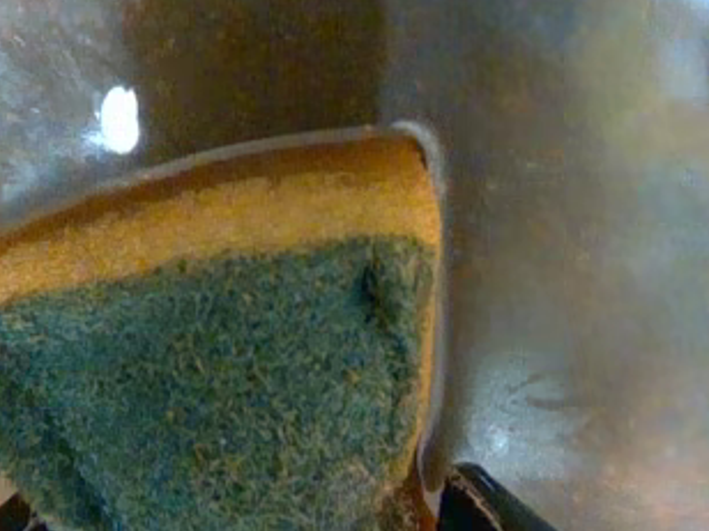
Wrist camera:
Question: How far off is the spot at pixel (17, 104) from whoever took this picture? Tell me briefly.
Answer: The range from the camera to the spot at pixel (17, 104) is 8.4 cm.

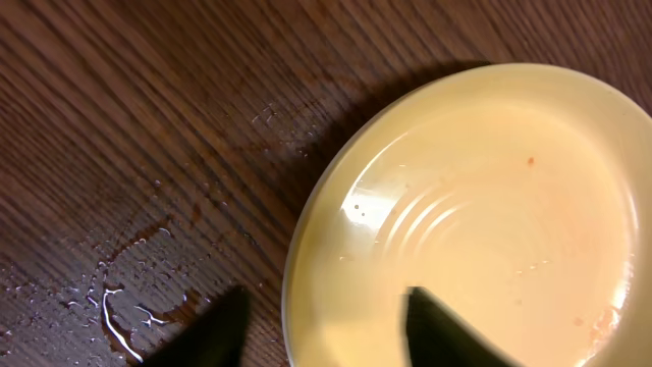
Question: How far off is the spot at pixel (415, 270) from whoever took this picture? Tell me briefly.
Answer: The range from the camera to the spot at pixel (415, 270) is 15.0 cm.

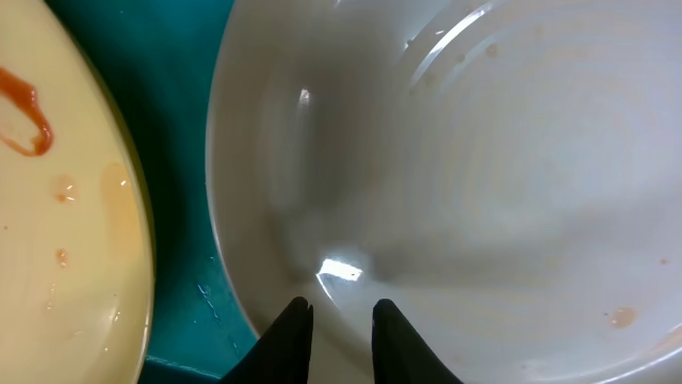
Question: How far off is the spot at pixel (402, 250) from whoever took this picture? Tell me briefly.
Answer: The range from the camera to the spot at pixel (402, 250) is 10.8 cm.

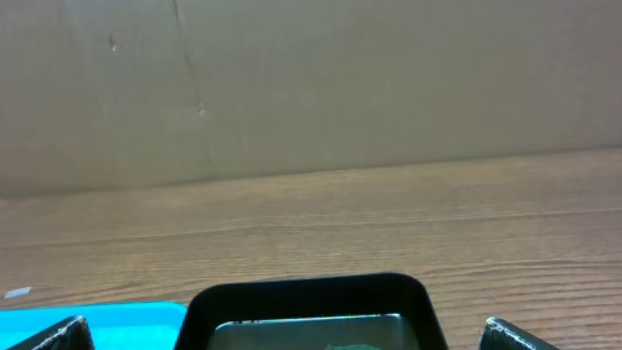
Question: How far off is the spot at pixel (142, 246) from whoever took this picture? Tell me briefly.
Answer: The range from the camera to the spot at pixel (142, 246) is 48.0 cm.

